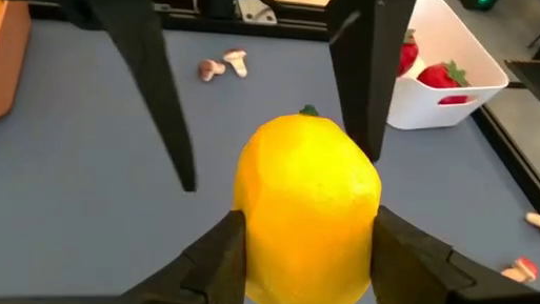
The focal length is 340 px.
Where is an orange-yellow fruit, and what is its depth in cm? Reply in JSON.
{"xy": [307, 190], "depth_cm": 9.1}
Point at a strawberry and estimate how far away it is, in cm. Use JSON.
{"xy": [440, 76], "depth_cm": 41.9}
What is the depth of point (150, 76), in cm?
9.8
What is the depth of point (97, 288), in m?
0.266
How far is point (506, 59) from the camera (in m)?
2.519
